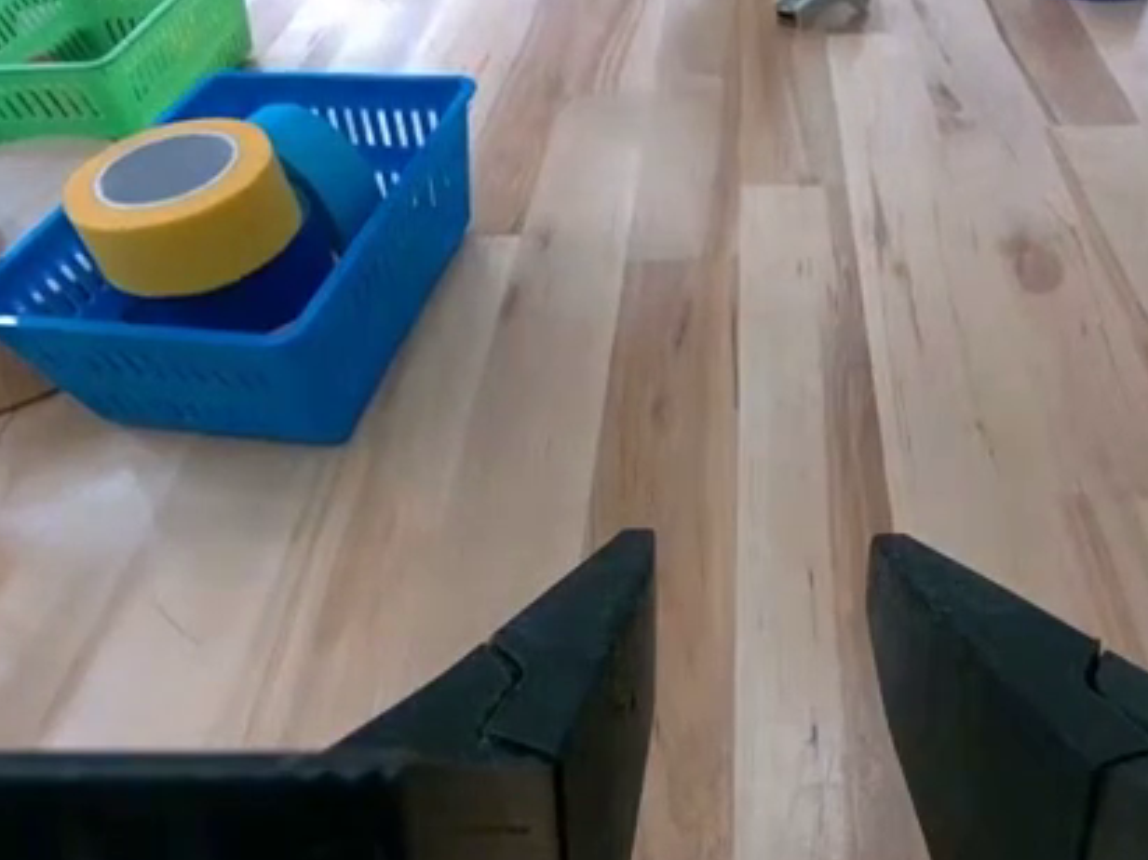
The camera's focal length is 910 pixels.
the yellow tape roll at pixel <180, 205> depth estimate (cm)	26
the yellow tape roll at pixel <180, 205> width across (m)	0.06
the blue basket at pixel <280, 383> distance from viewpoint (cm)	27
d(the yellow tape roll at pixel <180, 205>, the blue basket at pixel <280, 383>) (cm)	6
